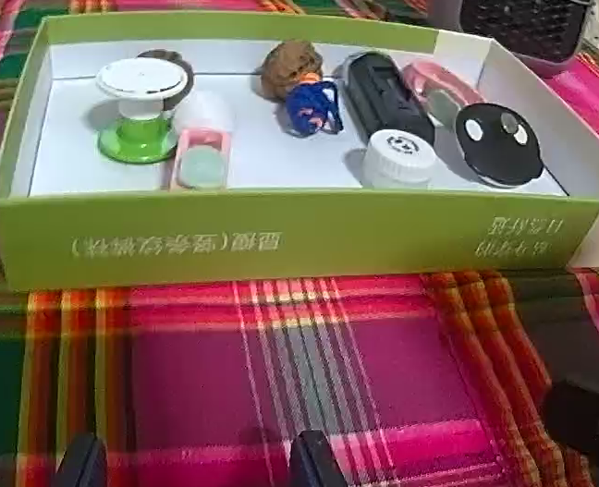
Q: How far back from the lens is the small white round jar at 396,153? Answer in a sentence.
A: The small white round jar at 396,153 appears at a camera distance of 20.8cm.
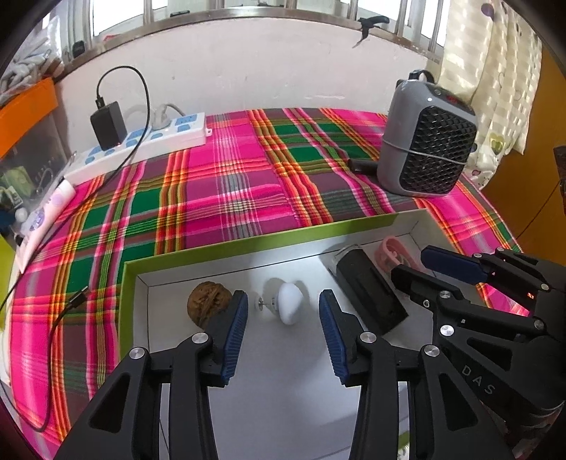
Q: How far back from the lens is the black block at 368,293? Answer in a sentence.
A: The black block at 368,293 appears at a camera distance of 12.8cm.
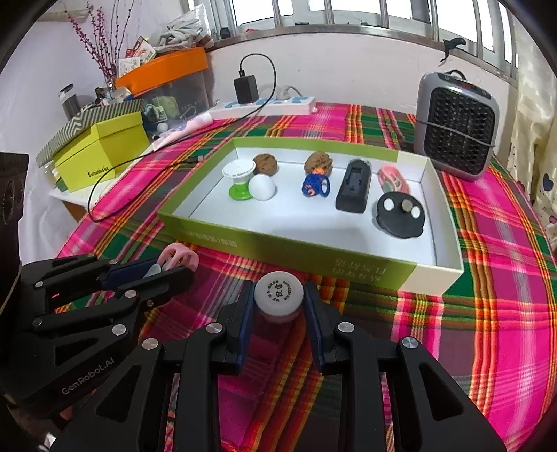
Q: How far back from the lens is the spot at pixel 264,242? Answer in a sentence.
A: The spot at pixel 264,242 appears at a camera distance of 13.7cm.
